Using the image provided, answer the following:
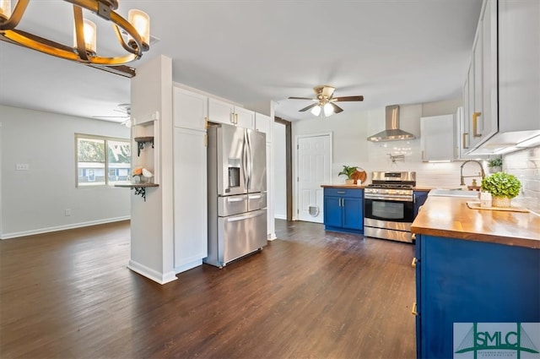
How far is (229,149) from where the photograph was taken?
3152 millimetres

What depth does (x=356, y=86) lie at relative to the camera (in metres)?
3.62

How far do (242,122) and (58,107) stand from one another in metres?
3.75

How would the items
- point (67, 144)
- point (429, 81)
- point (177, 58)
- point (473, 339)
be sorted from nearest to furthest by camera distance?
point (473, 339) → point (177, 58) → point (429, 81) → point (67, 144)

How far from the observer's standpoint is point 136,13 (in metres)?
1.45

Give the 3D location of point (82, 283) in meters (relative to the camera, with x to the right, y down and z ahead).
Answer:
(-2.07, 1.14, 2.66)

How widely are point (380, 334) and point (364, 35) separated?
255 cm

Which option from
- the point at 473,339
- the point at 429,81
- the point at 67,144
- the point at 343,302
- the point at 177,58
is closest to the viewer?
the point at 473,339

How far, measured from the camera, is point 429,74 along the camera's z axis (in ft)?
10.5

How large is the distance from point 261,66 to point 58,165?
5.00 metres

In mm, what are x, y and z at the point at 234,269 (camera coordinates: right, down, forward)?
(-439, 1121, 3025)

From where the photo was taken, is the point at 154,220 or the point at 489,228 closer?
the point at 489,228

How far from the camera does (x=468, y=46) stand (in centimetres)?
246

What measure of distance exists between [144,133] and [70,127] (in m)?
3.77

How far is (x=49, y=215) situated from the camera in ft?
16.3

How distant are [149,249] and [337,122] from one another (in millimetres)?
4448

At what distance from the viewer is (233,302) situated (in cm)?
222

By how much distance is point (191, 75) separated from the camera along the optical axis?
127 inches

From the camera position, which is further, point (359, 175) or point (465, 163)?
point (359, 175)

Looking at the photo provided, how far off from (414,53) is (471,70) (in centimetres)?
79

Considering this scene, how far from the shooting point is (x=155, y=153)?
8.72ft

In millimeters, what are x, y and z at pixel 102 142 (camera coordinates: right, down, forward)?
(-4079, -904, 5879)

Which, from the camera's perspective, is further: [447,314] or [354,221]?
[354,221]
